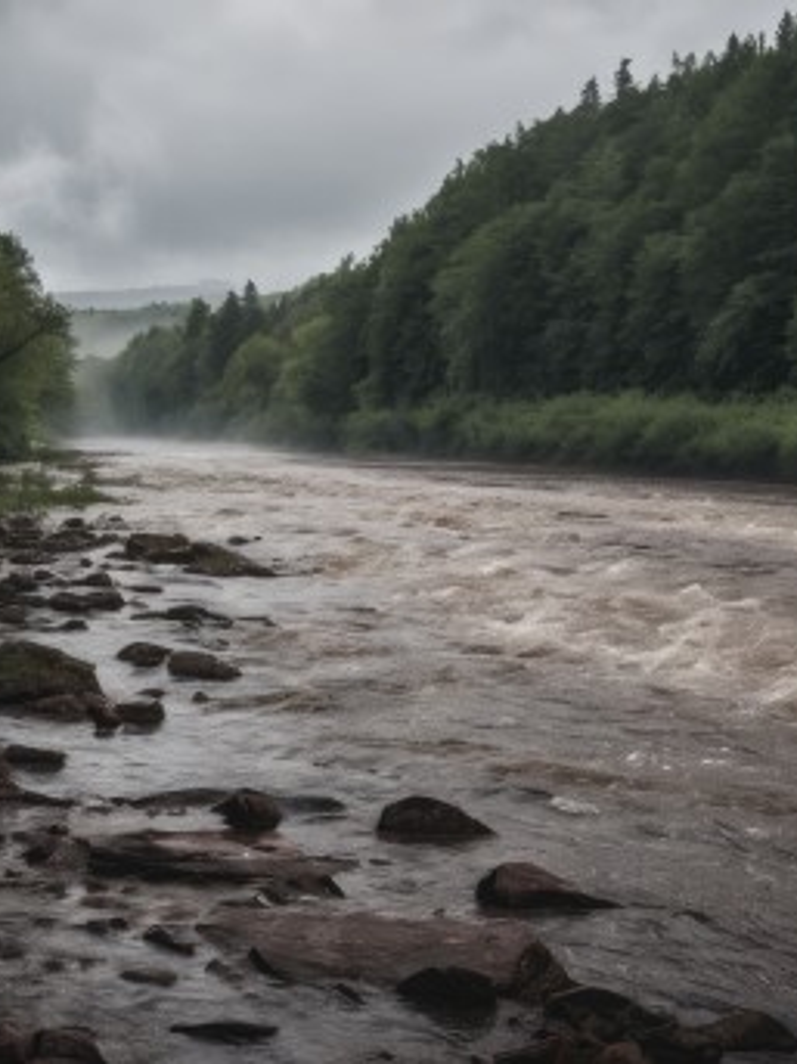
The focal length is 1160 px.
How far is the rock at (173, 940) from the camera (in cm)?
575.4
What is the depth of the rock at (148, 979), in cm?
533.0
